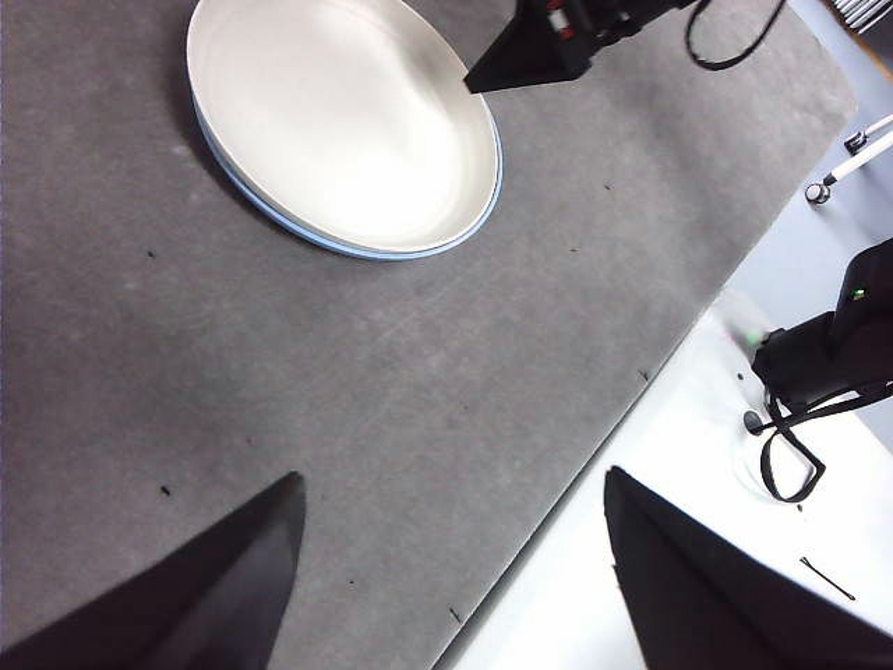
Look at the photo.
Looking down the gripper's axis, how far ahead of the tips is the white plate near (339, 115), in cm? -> 33.9
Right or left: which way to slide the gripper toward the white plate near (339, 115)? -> left
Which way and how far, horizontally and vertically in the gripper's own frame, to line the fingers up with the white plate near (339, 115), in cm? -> left by 7.8, up by 6.1
